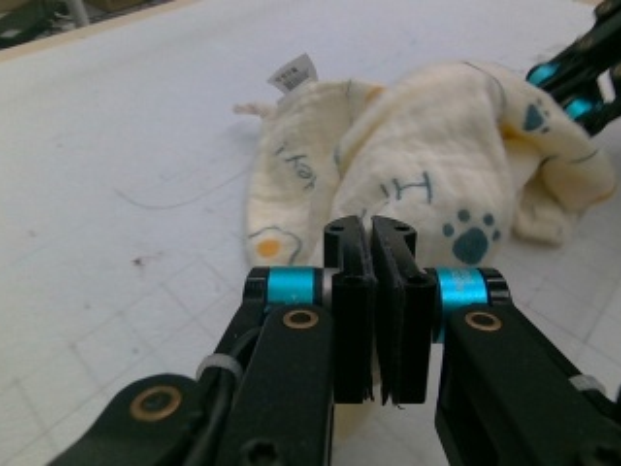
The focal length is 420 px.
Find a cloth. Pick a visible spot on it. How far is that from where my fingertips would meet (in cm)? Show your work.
Where the fingertips would meet: at (360, 260), depth ~ 11.4 cm
Cloth: at (451, 152), depth ~ 14.2 cm
Ahead = object depth - fingertip depth = 14.2 - 11.4 = 2.8 cm
Right of the fingertips ~ 3.3 cm
Down from the fingertips ~ -3.5 cm
Total distance = sqrt(ahead**2 + right**2 + down**2) = sqrt(2.8**2 + 3.3**2 + (-3.5)**2) = 5.6 cm
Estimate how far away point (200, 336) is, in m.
0.163
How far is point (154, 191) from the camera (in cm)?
22.0
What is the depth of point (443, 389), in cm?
7.5
